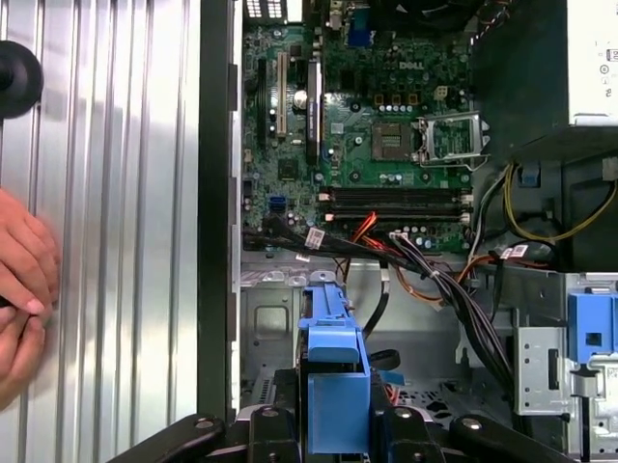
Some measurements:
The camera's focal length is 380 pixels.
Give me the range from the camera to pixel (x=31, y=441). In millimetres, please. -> 408
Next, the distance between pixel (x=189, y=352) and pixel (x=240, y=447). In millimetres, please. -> 336
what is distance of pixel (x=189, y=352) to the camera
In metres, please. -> 0.411
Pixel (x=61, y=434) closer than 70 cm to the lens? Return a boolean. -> True
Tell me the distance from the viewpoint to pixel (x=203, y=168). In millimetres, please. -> 247
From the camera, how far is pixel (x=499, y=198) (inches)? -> 16.2
